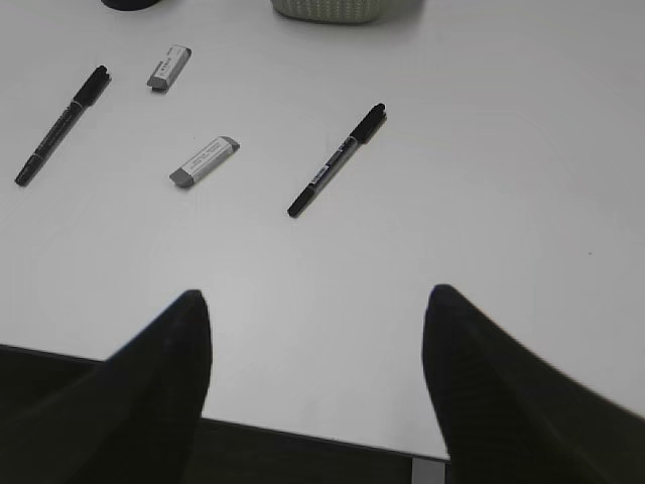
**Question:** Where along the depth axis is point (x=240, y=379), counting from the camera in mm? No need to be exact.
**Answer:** 329

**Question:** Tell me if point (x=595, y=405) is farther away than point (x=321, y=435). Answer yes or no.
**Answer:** No.

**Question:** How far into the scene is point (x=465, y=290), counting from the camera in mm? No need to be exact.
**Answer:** 358

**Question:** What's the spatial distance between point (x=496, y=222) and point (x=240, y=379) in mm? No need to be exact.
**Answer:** 224

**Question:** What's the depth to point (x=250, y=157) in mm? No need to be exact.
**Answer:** 424

